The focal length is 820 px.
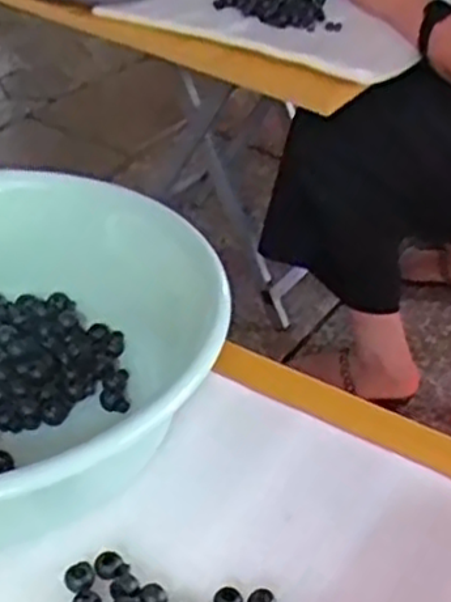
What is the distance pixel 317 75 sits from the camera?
1043 mm

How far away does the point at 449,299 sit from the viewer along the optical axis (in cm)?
159.1

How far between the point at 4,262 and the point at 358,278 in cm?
75.2

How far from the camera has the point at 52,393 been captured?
0.54m

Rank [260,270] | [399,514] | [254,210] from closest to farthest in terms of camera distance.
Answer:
[399,514], [260,270], [254,210]

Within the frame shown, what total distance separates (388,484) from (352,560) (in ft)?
0.21

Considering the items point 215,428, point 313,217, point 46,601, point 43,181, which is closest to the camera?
point 46,601

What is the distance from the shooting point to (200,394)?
21.46 inches

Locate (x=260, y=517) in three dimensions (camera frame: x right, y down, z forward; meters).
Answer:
(0.020, 0.127, 0.469)

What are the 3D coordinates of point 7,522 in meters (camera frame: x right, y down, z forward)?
(-0.125, 0.126, 0.462)

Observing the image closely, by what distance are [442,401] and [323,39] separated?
23.44 inches

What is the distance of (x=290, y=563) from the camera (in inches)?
17.38

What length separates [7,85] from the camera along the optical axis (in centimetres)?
244.3

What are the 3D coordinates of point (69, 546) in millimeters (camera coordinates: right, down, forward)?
(-88, 137, 449)

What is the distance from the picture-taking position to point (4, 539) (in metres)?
0.45

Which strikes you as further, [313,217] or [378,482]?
[313,217]

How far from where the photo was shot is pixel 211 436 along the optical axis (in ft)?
1.69

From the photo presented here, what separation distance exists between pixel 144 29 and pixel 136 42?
0.03m

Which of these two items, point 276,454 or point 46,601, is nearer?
point 46,601

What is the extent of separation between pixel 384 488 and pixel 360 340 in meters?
0.82

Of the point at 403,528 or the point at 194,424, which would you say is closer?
the point at 403,528

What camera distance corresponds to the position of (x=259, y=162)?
2.12 metres

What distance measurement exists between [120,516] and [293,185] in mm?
827
